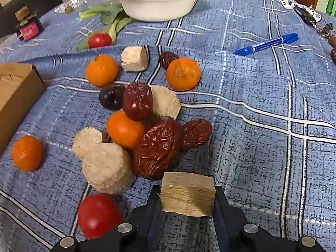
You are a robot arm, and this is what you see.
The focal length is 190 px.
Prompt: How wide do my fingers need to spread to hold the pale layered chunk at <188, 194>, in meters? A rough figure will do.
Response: About 0.03 m across.

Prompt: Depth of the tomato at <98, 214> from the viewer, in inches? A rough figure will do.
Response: 4 in or so.

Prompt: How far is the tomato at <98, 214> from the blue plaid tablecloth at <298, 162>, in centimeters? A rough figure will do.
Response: Around 15 cm, point to point.

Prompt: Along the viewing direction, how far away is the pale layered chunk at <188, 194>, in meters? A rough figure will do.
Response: 0.10 m.

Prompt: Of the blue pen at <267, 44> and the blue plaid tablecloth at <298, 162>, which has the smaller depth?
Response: I'd say the blue plaid tablecloth.

